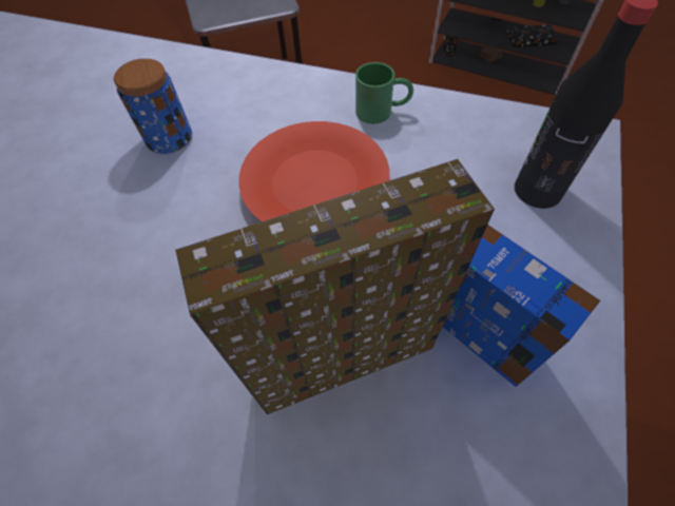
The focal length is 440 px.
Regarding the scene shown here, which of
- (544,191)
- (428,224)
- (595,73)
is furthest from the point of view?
(544,191)

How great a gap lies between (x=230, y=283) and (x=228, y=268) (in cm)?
1.2

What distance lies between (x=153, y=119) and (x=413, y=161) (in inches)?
17.12

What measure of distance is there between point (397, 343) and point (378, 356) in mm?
32

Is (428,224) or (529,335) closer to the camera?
(428,224)

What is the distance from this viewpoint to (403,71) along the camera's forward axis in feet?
7.49

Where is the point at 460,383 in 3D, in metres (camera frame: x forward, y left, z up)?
(0.548, -0.154, -0.163)

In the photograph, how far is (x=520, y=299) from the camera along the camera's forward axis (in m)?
0.43

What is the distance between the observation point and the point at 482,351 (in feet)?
1.80

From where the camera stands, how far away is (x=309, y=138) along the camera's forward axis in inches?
30.33

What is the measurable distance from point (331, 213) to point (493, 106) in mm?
625

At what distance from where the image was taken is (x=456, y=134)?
781 mm

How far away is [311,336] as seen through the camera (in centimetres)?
38.7

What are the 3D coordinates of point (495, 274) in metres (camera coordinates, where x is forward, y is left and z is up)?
(0.446, -0.161, -0.022)

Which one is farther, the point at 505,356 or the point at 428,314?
the point at 505,356

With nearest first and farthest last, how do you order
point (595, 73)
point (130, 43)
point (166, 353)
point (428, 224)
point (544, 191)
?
point (428, 224), point (595, 73), point (166, 353), point (544, 191), point (130, 43)

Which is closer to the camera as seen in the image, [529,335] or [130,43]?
[529,335]

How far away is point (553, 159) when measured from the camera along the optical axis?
0.61m

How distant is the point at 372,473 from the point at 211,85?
29.77 inches

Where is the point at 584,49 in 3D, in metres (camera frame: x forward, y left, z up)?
(2.336, -1.322, 1.091)

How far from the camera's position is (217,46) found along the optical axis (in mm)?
2449

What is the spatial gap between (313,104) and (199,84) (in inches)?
9.50

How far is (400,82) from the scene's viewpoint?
75.8 cm
